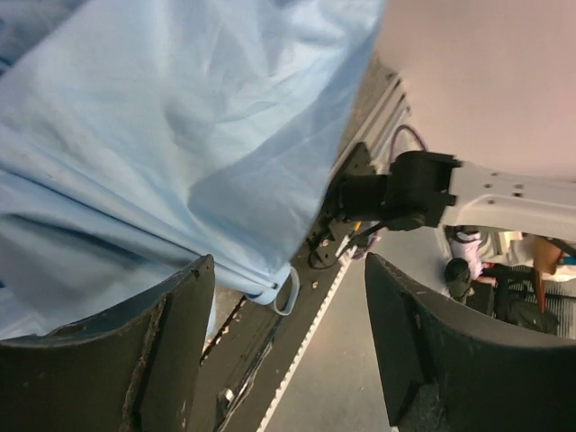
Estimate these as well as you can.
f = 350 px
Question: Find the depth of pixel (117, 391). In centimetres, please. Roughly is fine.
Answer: 7 cm

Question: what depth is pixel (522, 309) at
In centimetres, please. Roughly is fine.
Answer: 354 cm

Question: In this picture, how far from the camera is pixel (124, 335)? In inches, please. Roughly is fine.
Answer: 3 in

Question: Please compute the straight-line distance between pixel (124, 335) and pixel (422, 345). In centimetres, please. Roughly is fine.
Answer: 7 cm

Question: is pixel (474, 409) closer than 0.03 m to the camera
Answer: Nope

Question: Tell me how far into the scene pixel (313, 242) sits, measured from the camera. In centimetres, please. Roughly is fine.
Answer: 44 cm

